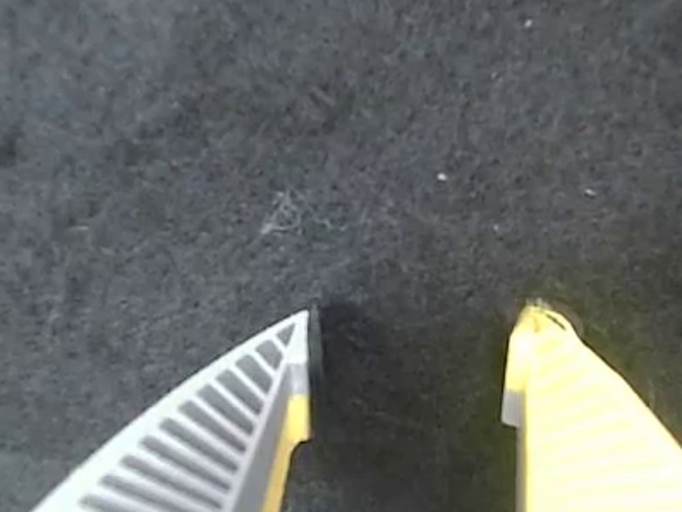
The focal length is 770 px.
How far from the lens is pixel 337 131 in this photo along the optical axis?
147mm

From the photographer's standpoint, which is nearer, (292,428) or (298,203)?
(292,428)

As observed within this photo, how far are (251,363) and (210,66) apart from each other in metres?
0.058

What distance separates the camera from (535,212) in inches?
5.75

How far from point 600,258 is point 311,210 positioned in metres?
0.056

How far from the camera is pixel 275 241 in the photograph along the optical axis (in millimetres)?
154

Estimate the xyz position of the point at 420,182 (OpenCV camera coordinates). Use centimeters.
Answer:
(1.5, -1.4, 14.7)

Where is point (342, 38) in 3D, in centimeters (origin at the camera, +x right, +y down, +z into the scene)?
(0.0, -4.0, 14.2)

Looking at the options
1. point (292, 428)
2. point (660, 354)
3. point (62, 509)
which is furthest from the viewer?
point (660, 354)

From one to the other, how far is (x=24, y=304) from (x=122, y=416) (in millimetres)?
31

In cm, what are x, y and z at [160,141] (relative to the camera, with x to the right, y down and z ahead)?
(-3.5, -2.2, 15.1)

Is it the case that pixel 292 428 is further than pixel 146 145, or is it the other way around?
pixel 146 145

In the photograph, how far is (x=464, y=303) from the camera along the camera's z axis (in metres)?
0.152

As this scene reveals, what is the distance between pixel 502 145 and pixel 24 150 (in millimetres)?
93

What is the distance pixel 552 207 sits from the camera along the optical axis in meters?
0.145

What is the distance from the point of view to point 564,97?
0.459 ft

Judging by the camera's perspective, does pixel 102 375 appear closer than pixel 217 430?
No

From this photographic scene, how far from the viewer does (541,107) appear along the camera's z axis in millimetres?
141

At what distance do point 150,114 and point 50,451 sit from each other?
0.252ft

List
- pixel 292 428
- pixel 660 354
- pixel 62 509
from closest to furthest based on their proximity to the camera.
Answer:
pixel 62 509
pixel 292 428
pixel 660 354

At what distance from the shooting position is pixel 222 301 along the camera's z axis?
15.9cm

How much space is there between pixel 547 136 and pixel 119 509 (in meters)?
0.096

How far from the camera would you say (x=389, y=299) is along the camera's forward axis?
0.154 m
